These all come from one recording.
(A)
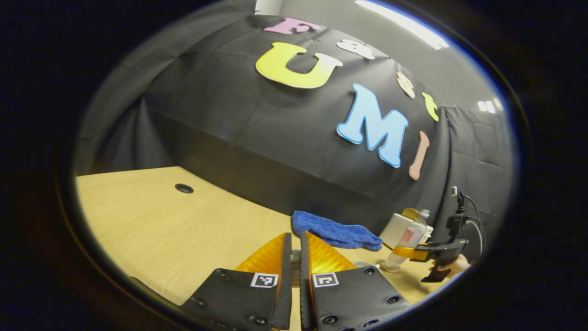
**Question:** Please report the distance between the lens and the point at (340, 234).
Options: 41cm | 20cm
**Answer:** 41cm

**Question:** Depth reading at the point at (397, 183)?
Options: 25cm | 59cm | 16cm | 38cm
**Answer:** 59cm

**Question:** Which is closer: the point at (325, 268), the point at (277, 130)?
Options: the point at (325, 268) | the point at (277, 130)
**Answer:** the point at (325, 268)

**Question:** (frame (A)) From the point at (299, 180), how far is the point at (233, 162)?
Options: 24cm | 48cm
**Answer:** 24cm

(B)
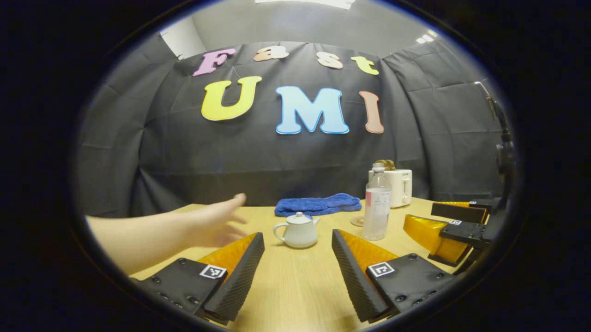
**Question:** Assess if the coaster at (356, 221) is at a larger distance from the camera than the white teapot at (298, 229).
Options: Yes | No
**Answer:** Yes

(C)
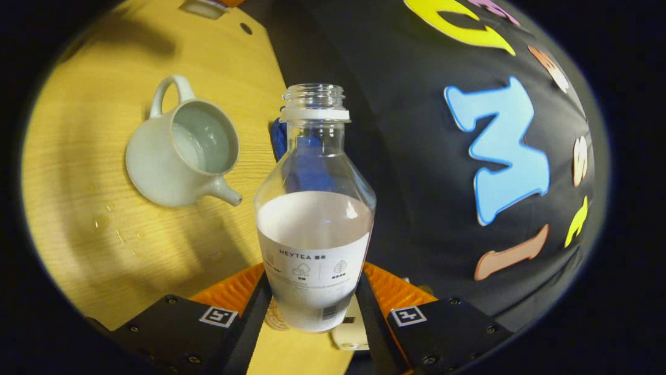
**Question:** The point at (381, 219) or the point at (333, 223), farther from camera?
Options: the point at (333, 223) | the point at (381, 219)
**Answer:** the point at (381, 219)

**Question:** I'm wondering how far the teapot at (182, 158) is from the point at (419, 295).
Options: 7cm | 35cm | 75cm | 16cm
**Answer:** 16cm

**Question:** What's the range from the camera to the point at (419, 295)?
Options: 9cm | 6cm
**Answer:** 9cm

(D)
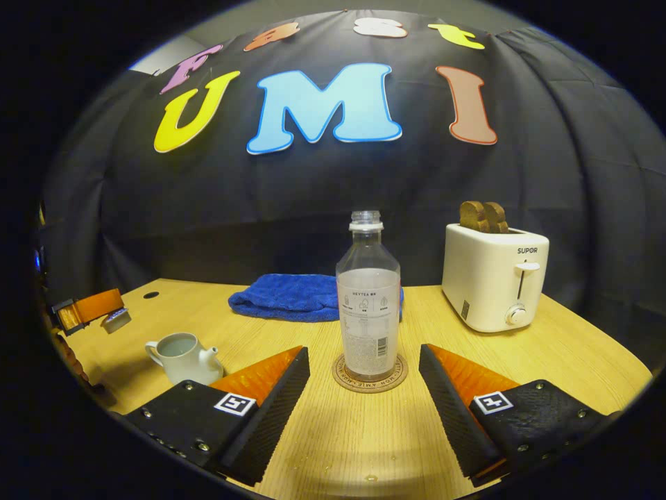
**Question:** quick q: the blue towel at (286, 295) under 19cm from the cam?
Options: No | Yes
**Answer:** No

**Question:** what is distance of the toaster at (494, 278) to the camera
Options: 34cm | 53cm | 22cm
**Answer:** 22cm

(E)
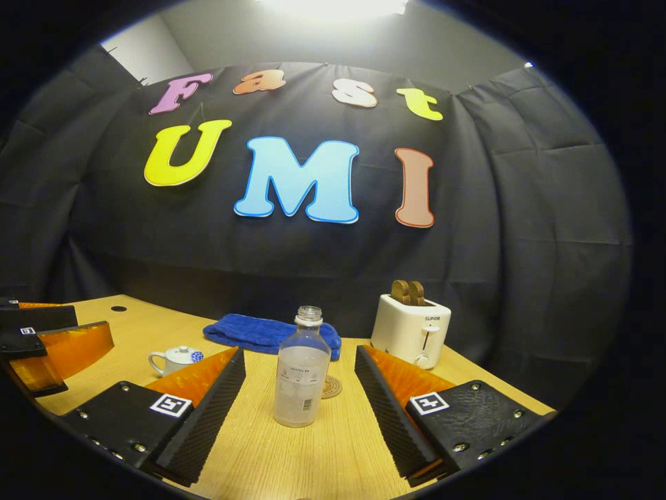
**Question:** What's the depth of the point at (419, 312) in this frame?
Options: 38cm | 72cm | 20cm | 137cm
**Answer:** 38cm

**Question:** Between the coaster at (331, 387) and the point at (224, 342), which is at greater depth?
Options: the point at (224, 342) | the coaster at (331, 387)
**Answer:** the point at (224, 342)

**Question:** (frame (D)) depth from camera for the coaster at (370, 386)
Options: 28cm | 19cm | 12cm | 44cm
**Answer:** 19cm

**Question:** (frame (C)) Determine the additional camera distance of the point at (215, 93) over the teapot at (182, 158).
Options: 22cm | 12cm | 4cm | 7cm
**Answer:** 12cm

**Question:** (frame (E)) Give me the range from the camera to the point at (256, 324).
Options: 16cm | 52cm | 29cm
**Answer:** 52cm

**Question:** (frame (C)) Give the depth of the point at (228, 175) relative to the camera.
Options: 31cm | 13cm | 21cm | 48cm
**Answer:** 21cm

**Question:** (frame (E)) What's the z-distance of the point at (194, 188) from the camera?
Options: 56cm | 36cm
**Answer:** 56cm

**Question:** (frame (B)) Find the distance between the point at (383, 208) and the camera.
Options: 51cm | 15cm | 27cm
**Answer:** 27cm

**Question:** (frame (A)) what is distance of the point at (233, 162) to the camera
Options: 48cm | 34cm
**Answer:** 48cm

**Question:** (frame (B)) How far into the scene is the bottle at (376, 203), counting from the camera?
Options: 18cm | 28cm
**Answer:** 28cm

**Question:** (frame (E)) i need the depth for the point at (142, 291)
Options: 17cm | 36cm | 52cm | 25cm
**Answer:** 52cm

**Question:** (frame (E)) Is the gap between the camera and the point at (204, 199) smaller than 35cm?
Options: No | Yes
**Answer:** No

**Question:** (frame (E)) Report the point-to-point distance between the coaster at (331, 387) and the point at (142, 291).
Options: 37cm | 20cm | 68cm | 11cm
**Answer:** 68cm

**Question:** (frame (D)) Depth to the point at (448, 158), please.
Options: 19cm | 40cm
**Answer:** 40cm

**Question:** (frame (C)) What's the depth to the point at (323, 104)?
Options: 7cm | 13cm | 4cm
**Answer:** 7cm

